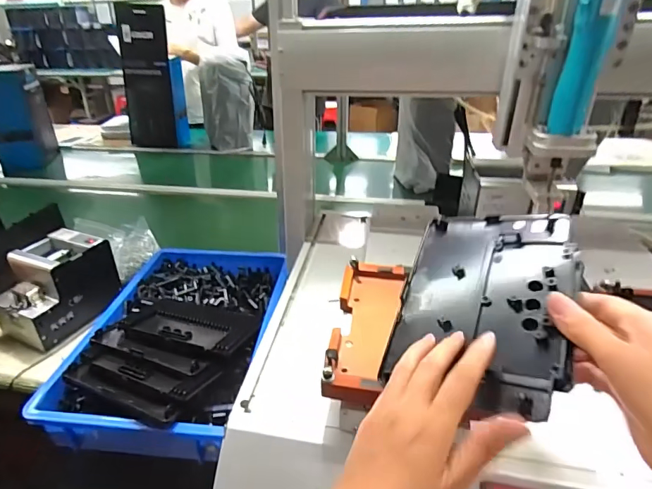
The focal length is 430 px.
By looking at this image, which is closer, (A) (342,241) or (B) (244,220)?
(A) (342,241)

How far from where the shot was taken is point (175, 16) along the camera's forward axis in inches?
74.00

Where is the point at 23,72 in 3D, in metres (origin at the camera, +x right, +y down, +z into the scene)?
(-1.148, -0.653, 1.554)

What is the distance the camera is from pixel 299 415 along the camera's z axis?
0.443 meters

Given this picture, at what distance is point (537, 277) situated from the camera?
14.71 inches

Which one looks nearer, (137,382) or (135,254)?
(137,382)

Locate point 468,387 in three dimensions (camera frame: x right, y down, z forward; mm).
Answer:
(95, 97, 296)

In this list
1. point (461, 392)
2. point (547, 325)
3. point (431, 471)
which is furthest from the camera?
point (547, 325)

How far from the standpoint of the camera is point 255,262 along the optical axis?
89.7cm

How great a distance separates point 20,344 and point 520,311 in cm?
81.4

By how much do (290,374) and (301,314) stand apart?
0.104 metres

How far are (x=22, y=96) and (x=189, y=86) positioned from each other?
2.193ft

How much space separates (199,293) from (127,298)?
12.4cm

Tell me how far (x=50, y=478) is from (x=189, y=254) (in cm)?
67.5

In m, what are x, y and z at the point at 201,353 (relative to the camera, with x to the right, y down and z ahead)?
(-0.172, 0.150, 0.579)

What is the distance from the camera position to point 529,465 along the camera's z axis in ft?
1.296

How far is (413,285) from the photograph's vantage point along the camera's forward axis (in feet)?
1.379

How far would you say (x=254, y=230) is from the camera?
2.064 m

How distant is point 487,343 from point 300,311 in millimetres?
311

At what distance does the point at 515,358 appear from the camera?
0.338 m

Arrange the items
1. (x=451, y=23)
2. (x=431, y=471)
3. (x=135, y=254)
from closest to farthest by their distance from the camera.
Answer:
(x=431, y=471)
(x=451, y=23)
(x=135, y=254)

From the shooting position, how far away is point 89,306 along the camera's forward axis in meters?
0.786

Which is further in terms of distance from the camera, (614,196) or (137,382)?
(614,196)
